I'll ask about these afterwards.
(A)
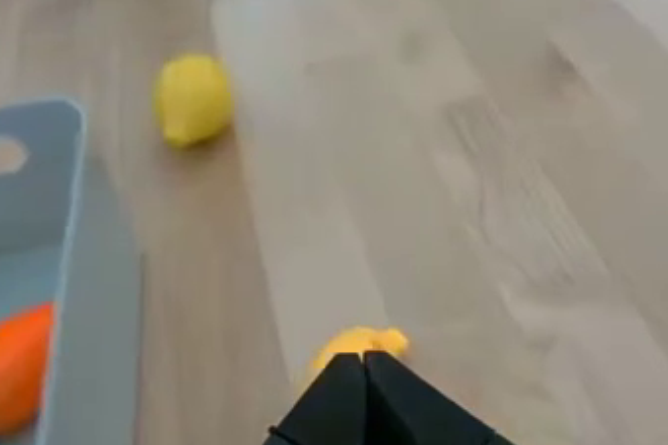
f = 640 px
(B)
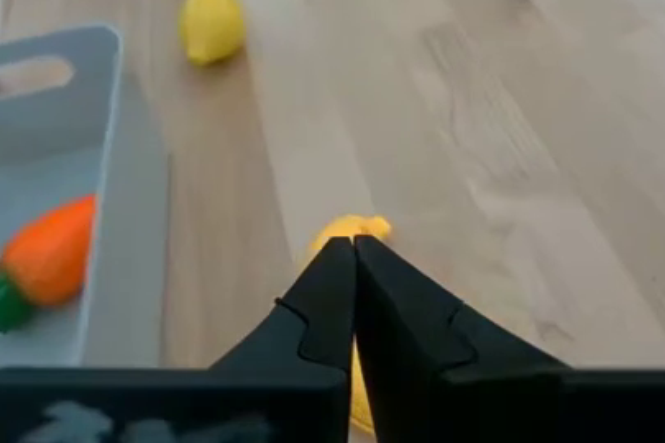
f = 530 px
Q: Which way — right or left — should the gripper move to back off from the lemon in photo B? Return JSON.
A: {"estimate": "right"}
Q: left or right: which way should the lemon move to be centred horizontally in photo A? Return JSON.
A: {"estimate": "right"}
